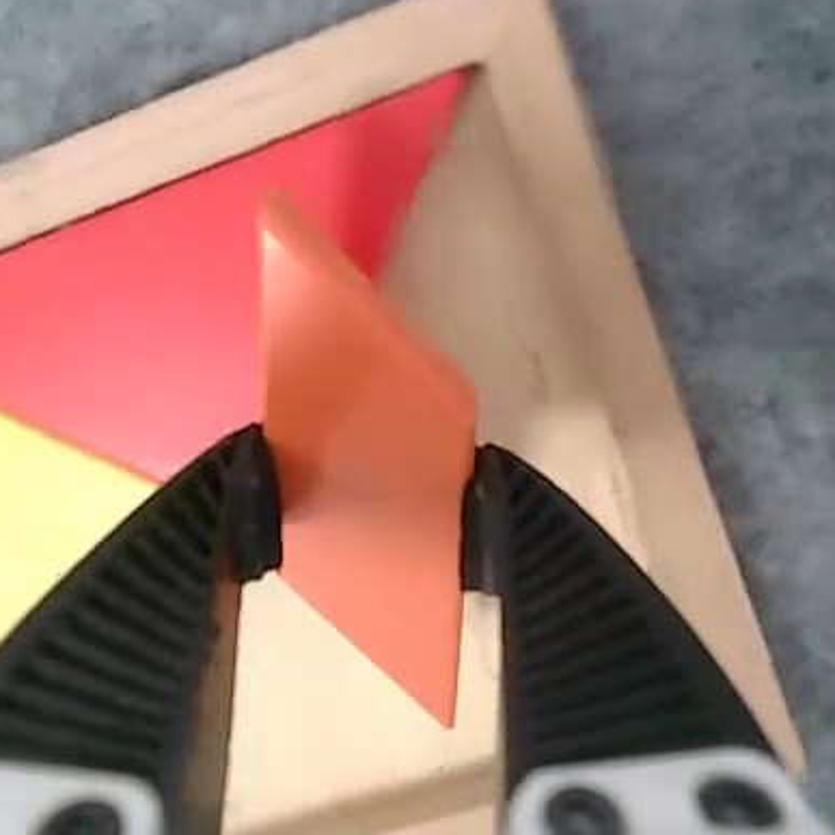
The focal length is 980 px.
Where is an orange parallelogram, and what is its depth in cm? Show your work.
Location: (359, 423)
Endpoints: (278, 464), (474, 458)
Span in pixels = √((474 - 278)² + (464 - 458)²) = 196 px
Physical span ≈ 2.6 cm
Distance = focal length · physical span / span in pixels = 980 · 2.6 / 196 = 13.0 cm
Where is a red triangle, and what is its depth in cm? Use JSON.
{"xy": [126, 320], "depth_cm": 14.6}
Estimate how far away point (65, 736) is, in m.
0.080
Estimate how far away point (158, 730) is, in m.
0.081
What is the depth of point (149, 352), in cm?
14.7
